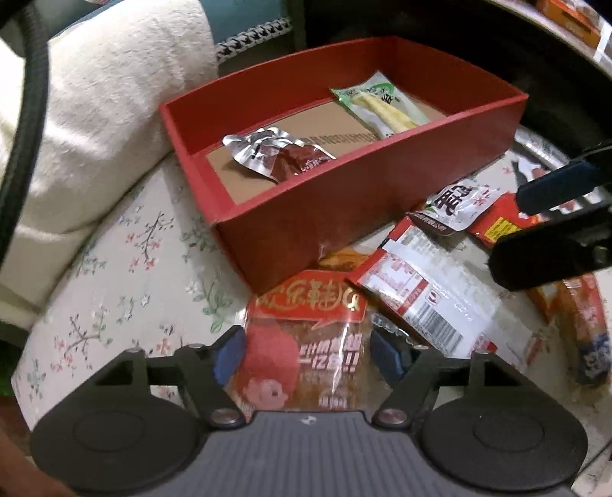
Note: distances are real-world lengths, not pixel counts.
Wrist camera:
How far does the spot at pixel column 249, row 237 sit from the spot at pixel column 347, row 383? That's roughly 0.090 m.
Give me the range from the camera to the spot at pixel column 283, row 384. About 0.140 m.
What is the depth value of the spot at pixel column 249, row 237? Looks like 0.133 m.
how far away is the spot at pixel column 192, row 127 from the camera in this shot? Somewhere near 0.233 m.
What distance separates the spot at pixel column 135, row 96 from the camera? It's about 0.169 m away.
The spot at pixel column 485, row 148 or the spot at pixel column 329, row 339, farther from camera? It's the spot at pixel column 485, row 148.
